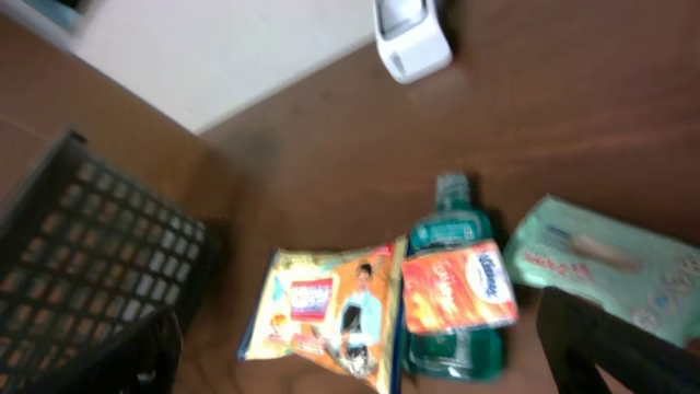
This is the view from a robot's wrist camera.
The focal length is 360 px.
Operator: If the photo were rotated 180 degrees, would the Listerine bottle @ (x=457, y=354) be to the left or right of the pale green pack?
(A) right (B) left
Robot: A
Operator: Suppose the Listerine bottle @ (x=457, y=354) and a cup placed at the exact middle of the image trade positions. Which way does the cup travel, right or left?
(A) left (B) right
Robot: B
Operator: Suppose someone rolled the pale green pack directly at the packet @ (x=457, y=291). Would it head toward the right or left of the photo?
(A) left (B) right
Robot: A
